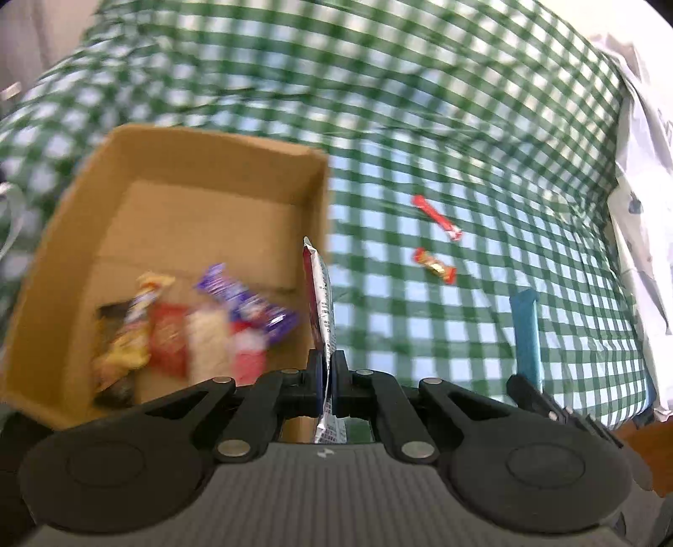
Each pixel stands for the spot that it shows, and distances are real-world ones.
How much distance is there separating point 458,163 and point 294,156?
0.419 metres

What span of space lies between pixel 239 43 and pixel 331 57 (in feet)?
0.571

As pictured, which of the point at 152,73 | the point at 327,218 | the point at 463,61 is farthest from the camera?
the point at 463,61

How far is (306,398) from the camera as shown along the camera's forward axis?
0.094 m

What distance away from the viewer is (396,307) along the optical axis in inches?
16.61

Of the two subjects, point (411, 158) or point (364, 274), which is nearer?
point (364, 274)

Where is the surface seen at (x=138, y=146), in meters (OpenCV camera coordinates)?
(-0.247, -0.176, 0.327)

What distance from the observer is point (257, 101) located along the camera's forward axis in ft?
1.744

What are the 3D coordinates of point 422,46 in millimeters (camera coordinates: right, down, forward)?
(180, -439, 446)

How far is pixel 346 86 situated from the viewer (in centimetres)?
52.0

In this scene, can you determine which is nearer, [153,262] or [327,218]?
[327,218]

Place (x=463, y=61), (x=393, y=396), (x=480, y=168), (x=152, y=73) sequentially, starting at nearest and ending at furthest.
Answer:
1. (x=393, y=396)
2. (x=152, y=73)
3. (x=463, y=61)
4. (x=480, y=168)

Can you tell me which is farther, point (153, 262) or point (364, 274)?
point (364, 274)

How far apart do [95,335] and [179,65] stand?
19.55 inches

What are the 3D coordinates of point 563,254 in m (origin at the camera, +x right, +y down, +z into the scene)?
(0.546, -0.061, 0.573)

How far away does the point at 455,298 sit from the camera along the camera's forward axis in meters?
0.451

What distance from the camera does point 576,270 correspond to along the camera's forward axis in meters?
0.564

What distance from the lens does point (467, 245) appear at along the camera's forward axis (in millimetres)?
508

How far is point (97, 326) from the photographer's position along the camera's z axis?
0.269 meters

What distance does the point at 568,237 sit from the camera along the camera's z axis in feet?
1.992

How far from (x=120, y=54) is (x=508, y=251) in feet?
2.669

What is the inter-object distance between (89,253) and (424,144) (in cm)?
61.6

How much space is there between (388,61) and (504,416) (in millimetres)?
607
